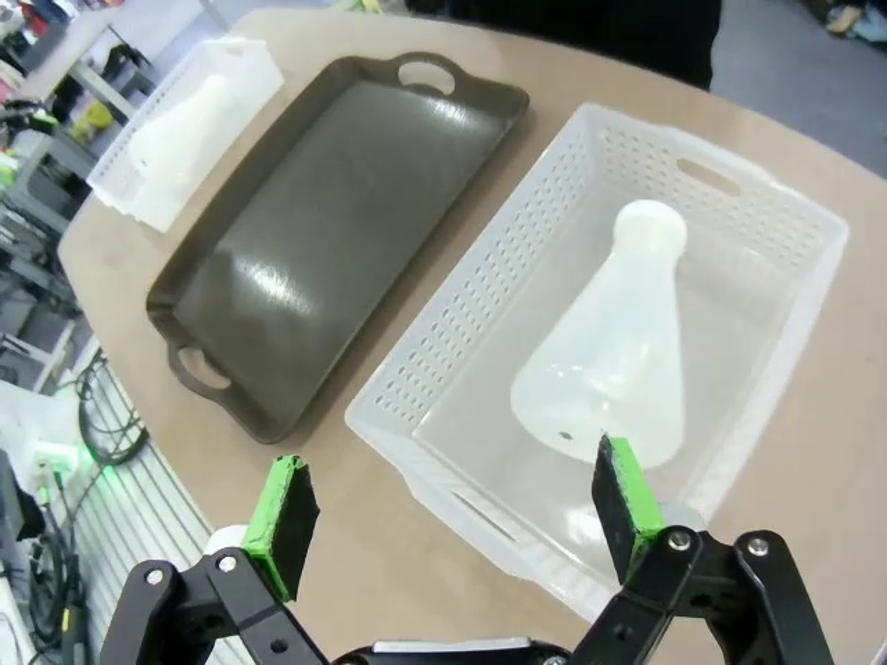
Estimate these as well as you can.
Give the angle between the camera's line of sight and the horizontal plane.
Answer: 61°
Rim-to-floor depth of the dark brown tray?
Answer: 0.024 m
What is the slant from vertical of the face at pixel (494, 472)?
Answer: 89°
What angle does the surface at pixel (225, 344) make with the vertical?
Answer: 89°
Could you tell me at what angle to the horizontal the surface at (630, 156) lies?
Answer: 85°
